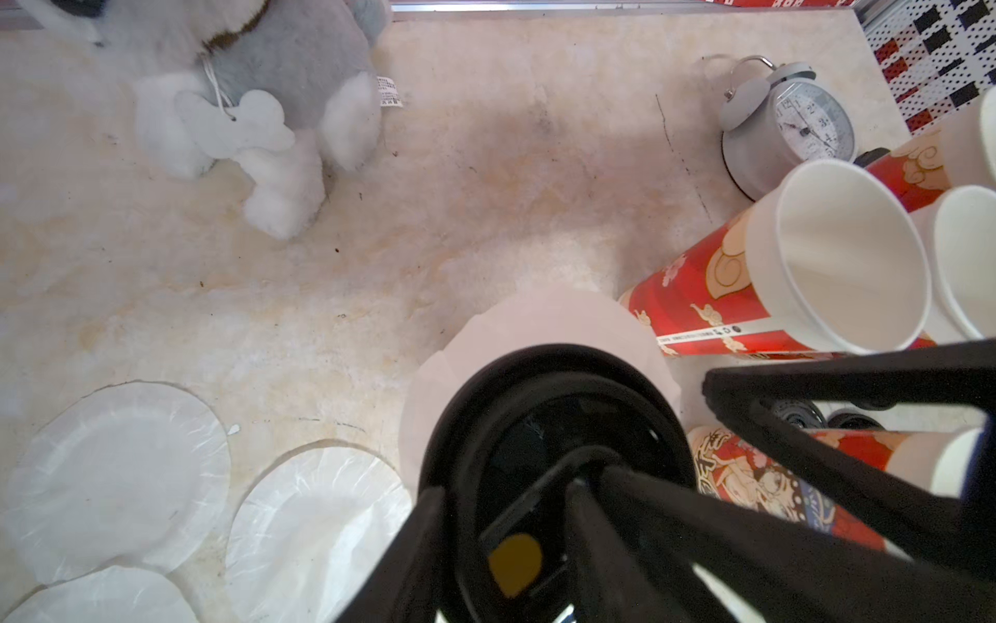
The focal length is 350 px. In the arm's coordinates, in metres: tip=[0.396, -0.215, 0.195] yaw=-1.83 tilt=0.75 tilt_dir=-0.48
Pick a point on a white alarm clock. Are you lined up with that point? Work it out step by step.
White alarm clock: at (783, 120)
Going straight down, the gripper lands at: (503, 505)
Error right in the picture ≈ 0.301 m
Error up in the picture ≈ 0.274 m
Picture right, in the arm's axes = (cos(yaw), sin(yaw)) = (cos(-1.83), sin(-1.83)) = (-0.256, -0.967)
Picture up, in the arm's axes = (-sin(yaw), cos(yaw)) = (0.967, -0.256)
Move = error right * picture right + error up * picture up = 0.301 * (-0.256, -0.967) + 0.274 * (0.967, -0.256) = (0.188, -0.361) m
New position = tip + move = (0.396, -0.215) + (0.188, -0.361) = (0.584, -0.576) m
Distance to move = sqrt(0.188^2 + (-0.361)^2) = 0.407 m
Lined up (within 0.02 m)? 0.407 >= 0.02, so no
